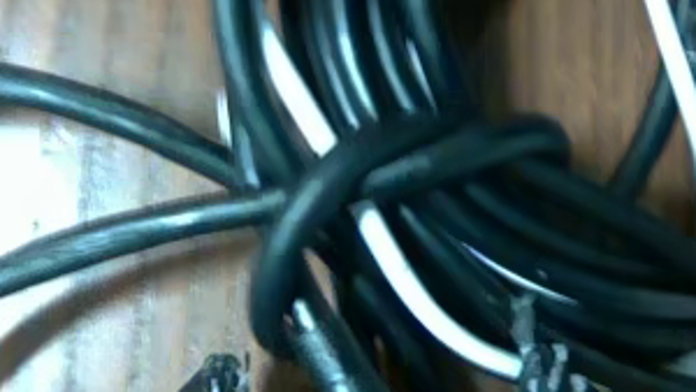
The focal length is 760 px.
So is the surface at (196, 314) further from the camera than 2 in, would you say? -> Yes.
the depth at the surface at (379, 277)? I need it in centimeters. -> 10.3 cm.
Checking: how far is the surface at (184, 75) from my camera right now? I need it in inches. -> 4.4 in.
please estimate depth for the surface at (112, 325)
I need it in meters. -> 0.109 m.
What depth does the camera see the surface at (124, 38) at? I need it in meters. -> 0.113 m.
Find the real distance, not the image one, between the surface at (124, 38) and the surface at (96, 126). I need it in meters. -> 0.015 m.
